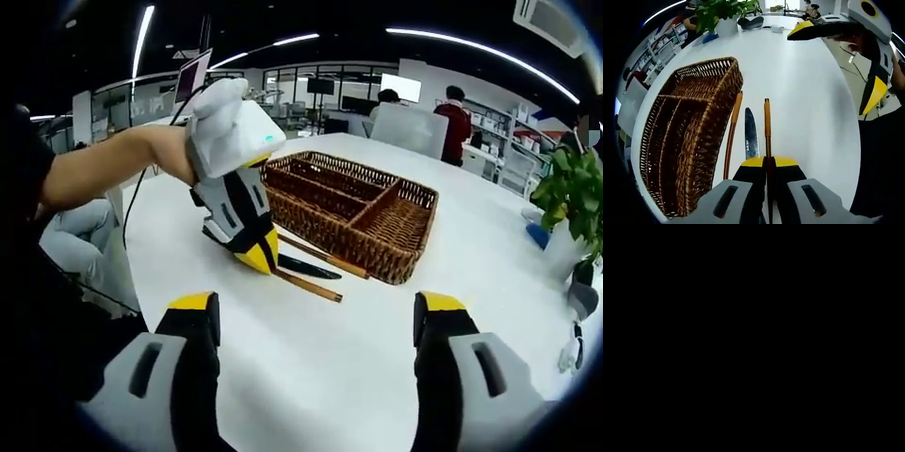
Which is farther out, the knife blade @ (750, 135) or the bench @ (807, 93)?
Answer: bench
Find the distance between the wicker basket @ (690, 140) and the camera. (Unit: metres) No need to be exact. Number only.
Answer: 0.13
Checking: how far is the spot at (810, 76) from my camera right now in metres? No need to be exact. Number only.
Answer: 0.19
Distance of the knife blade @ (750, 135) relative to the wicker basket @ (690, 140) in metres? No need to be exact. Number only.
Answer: 0.11
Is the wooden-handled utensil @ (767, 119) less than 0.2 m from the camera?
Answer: Yes
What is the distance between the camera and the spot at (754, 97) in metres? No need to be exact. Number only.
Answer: 0.17
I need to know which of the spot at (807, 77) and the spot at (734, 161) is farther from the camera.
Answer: spot at (807, 77)
